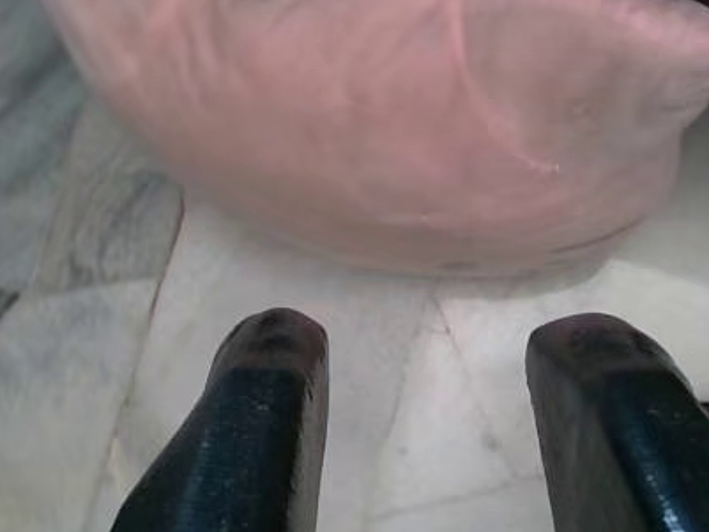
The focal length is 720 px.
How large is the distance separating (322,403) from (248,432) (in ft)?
0.097

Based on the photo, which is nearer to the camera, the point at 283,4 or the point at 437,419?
the point at 283,4

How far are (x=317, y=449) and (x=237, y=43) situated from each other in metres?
0.337

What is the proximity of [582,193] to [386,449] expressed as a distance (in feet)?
1.103

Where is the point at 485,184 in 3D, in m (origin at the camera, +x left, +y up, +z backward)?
(-0.072, 0.045, -0.394)

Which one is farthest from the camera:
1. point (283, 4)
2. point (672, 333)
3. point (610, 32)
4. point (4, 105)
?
point (4, 105)

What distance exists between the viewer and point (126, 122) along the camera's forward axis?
18.01 inches

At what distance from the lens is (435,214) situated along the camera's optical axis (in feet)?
1.386

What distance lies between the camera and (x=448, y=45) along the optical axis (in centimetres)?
35.7

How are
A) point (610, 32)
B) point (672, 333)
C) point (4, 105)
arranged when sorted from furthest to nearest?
point (4, 105)
point (672, 333)
point (610, 32)

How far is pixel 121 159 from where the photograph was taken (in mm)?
745

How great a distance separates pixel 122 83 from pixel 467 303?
0.352 m

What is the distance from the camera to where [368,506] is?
2.099 feet

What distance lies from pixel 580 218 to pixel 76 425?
0.539 metres

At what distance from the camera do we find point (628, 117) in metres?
0.345

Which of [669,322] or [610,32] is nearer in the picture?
[610,32]

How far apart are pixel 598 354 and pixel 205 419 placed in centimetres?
4.5

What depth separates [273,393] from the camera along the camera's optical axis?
0.230 ft

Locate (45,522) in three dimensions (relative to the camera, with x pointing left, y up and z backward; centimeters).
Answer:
(30.9, -25.6, -71.3)

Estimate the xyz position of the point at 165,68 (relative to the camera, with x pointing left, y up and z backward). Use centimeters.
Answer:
(10.5, 11.0, -40.5)

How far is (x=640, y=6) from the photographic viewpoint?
1.043 ft

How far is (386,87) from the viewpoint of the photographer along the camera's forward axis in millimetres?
373

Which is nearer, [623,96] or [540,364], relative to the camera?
[540,364]
